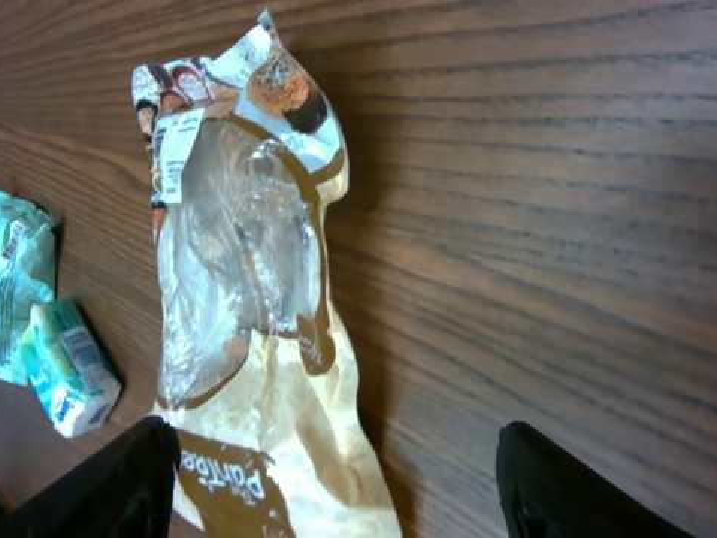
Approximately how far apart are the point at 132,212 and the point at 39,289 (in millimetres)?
114

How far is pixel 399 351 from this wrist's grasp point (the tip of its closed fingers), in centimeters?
8.8

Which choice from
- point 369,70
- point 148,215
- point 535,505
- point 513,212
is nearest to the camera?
point 535,505

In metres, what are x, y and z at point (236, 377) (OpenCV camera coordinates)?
(-0.050, 0.044, 0.197)

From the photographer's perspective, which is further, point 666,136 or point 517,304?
point 517,304

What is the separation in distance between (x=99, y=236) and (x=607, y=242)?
0.27 meters

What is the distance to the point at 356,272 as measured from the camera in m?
0.19

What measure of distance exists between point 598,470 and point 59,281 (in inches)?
13.18

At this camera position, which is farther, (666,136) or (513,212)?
(513,212)

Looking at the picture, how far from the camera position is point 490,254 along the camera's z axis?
15.7 cm

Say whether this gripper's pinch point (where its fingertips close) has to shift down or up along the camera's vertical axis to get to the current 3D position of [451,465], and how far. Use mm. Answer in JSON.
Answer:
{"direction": "down", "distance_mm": 37}

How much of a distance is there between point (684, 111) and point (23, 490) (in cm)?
54.0

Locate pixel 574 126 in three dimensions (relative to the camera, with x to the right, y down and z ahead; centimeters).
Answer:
(6.1, -4.0, 13.8)

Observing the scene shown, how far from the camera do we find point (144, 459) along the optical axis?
0.247 feet

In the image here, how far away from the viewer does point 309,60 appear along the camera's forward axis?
184mm

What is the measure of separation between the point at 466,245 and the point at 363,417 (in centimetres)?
8.3

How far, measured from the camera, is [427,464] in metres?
0.18

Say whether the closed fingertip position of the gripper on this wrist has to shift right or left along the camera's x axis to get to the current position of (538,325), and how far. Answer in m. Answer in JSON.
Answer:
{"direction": "right", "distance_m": 0.058}

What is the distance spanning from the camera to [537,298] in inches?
5.92

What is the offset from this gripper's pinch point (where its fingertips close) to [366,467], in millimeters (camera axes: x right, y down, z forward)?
(6, 40, 86)

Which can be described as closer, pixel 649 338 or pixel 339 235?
pixel 649 338

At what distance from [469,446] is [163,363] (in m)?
0.14

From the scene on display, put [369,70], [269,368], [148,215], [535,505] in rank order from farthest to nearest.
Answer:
[148,215] > [269,368] > [369,70] > [535,505]

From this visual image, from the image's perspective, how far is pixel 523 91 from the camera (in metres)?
0.14

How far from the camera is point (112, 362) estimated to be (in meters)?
0.30

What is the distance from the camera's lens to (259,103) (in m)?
0.16

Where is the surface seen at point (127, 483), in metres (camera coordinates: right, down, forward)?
(-0.034, 0.031, 0.070)
